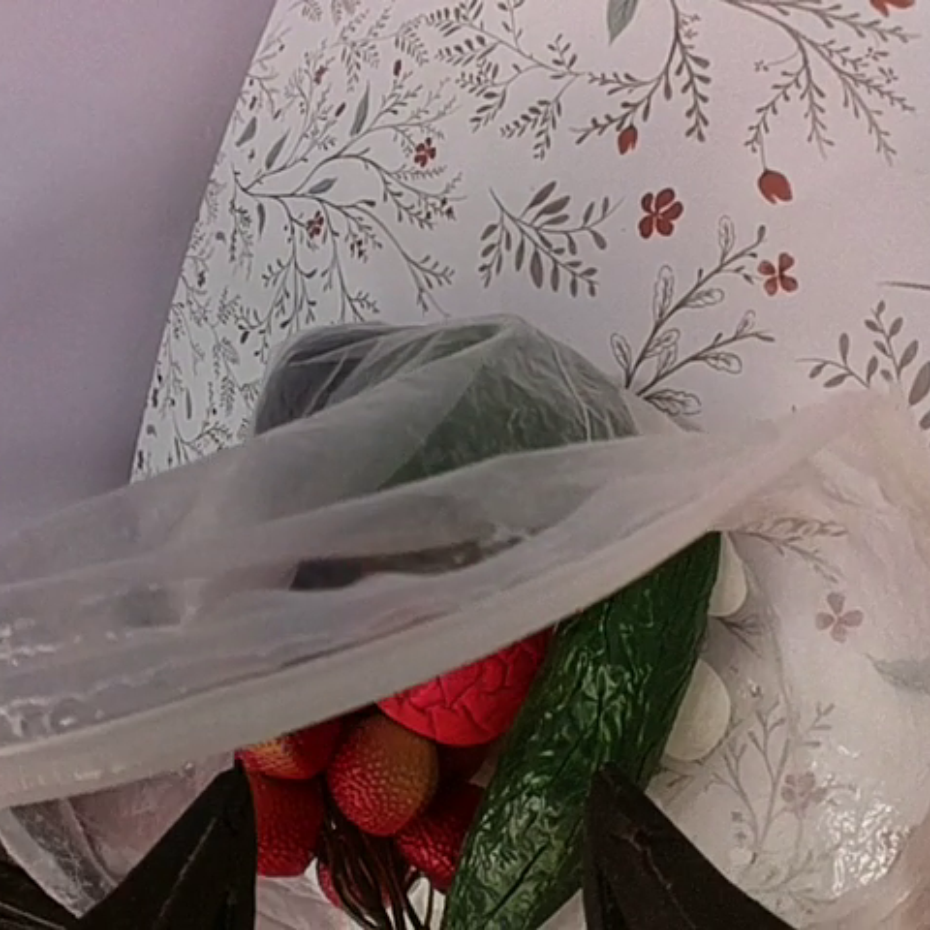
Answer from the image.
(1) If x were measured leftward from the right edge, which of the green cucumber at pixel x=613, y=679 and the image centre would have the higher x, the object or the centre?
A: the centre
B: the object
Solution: A
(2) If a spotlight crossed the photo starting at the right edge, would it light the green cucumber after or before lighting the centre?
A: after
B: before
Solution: B
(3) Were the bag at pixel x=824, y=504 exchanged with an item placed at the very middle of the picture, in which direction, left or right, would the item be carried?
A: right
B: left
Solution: A
